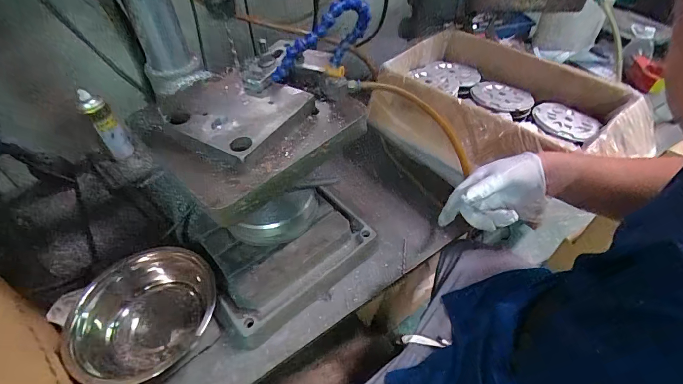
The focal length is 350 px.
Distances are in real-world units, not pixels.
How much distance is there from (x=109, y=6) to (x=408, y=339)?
2.345ft

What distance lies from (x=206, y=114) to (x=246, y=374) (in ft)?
1.33

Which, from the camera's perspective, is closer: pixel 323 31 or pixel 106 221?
pixel 323 31

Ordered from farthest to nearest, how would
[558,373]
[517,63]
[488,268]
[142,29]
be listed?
1. [517,63]
2. [488,268]
3. [142,29]
4. [558,373]

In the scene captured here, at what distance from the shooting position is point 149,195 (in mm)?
821

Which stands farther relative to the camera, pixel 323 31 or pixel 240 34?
pixel 240 34

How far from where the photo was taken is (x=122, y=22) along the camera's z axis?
55.1cm

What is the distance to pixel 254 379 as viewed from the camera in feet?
1.81

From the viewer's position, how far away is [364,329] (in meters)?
1.00

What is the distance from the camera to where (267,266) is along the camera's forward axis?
60.6 cm

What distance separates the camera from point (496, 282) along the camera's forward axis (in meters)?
0.59

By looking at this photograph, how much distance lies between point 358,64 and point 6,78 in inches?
37.68

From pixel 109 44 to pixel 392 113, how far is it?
0.62 m

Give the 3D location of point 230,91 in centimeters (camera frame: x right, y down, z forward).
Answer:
(-16.0, -14.5, 50.0)

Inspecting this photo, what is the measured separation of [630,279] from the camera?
291 mm

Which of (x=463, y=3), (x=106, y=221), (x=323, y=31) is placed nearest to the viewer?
(x=323, y=31)

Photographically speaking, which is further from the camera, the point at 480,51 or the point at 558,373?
the point at 480,51

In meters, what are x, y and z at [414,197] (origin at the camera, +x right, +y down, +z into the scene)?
(0.165, 0.013, 0.790)

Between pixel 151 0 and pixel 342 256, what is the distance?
51.2 centimetres

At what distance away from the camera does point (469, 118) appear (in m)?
0.66

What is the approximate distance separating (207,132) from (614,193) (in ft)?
1.71

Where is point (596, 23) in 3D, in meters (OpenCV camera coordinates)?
(0.779, -0.514, 1.061)

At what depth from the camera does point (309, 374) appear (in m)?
0.88
